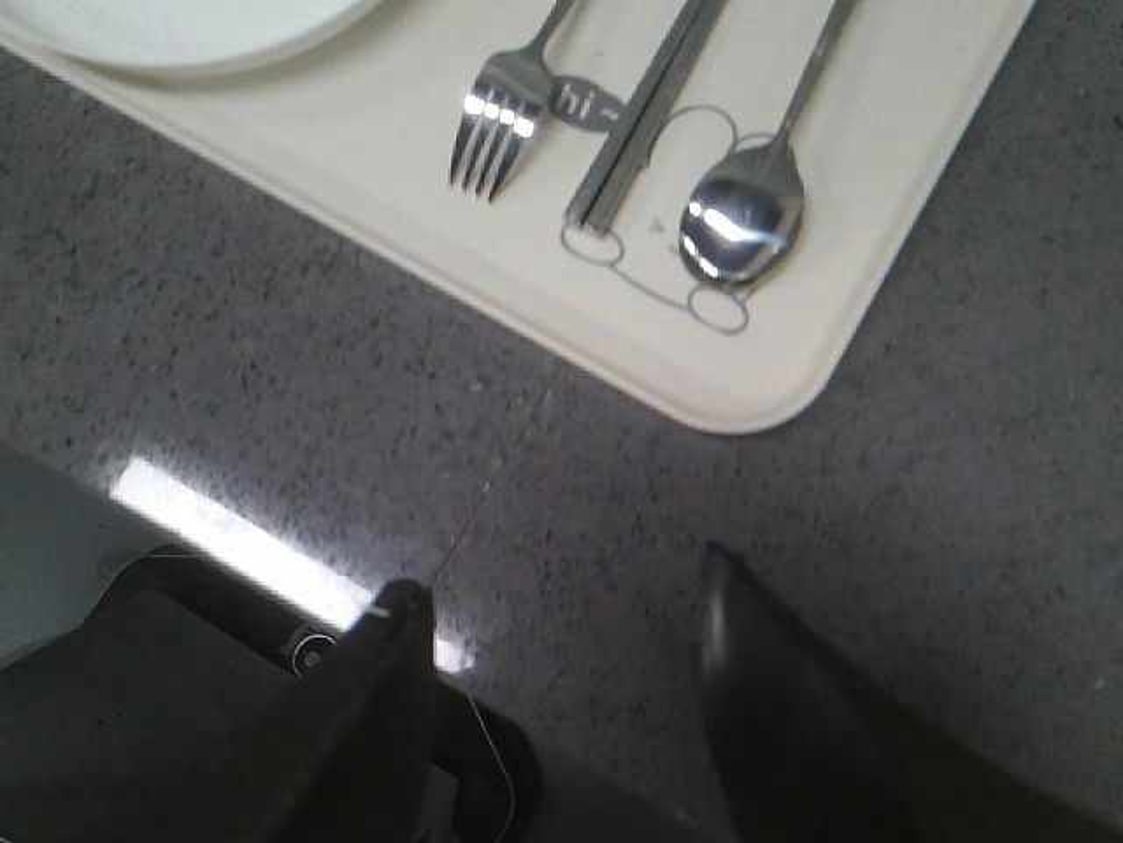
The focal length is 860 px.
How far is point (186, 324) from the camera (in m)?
0.279
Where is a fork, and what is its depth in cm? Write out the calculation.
Pixel: (509, 97)
Opposite edges: (479, 72), (546, 111)
Size in the image = sqrt((546 - 479)^2 + (111 - 72)^2) = 78 px
Actual size ≈ 2.5 cm
Distance from the camera = focal length * actual size / size in the image = 860 * 2.5 / 78 = 27.6 cm
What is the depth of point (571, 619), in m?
0.259
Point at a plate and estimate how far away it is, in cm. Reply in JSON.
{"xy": [134, 36], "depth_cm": 29.4}
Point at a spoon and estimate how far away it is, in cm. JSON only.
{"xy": [743, 215], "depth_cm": 27.8}
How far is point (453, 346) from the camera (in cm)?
27.8
